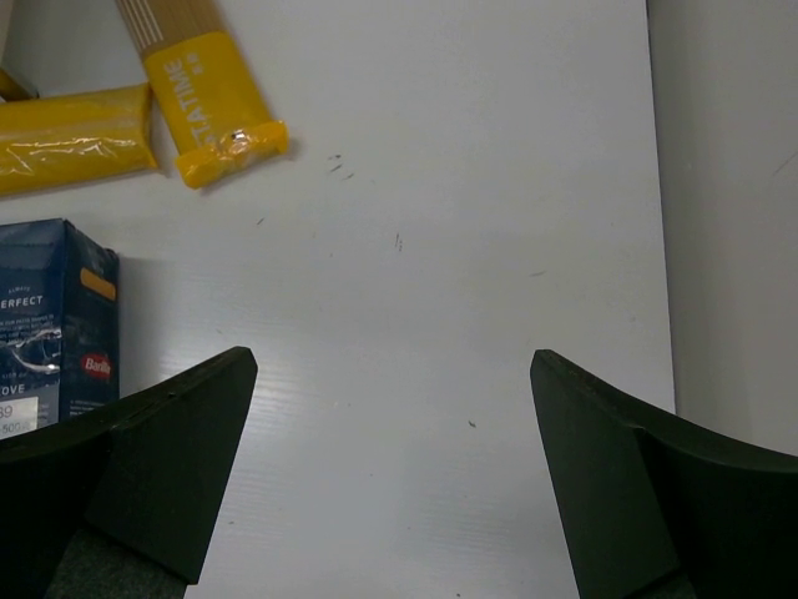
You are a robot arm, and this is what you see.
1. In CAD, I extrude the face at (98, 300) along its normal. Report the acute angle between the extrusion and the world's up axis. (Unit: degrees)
86
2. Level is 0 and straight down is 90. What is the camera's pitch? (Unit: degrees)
74
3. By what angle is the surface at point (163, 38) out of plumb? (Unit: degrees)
83
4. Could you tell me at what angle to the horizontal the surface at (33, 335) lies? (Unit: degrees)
1
